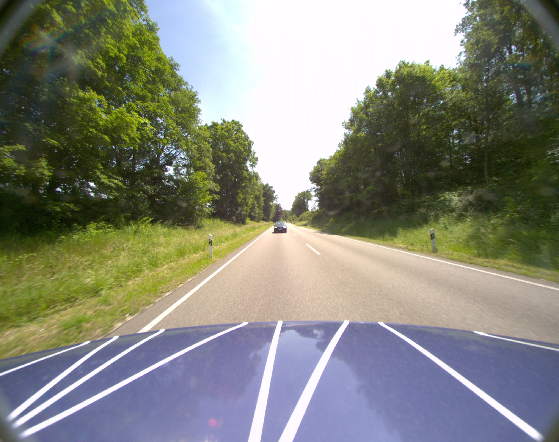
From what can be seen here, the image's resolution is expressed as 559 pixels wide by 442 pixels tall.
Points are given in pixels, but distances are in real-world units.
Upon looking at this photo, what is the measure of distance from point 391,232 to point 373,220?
804 cm

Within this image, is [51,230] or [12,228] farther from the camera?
[51,230]

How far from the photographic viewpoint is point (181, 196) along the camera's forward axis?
17.3 meters

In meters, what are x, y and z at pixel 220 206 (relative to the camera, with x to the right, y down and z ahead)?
(-11.14, -3.04, 36.56)

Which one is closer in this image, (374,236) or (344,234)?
(374,236)

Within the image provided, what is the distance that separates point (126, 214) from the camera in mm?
13599

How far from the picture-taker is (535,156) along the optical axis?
15.1 meters

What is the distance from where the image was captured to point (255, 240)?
17.2 metres

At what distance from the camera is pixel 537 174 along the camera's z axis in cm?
1047

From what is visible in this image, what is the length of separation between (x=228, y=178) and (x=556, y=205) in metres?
33.0

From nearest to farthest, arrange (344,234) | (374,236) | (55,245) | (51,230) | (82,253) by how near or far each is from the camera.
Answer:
(82,253) < (55,245) < (51,230) < (374,236) < (344,234)

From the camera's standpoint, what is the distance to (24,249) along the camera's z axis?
21.0ft

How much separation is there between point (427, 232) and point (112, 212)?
20.8 metres

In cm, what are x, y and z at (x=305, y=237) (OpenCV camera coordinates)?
(252, 137, 1956)

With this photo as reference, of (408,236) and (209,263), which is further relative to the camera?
(408,236)

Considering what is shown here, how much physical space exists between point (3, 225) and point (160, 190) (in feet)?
35.5

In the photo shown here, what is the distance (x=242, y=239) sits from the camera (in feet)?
61.4

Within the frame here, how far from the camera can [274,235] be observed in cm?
2236

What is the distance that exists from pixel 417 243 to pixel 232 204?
32.3m

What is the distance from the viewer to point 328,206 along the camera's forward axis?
221 ft

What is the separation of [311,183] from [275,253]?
61.1 metres

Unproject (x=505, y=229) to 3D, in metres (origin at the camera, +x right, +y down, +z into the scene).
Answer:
(11.40, 0.32, 9.94)

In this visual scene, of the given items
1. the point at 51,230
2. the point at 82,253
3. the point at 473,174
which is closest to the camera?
the point at 82,253
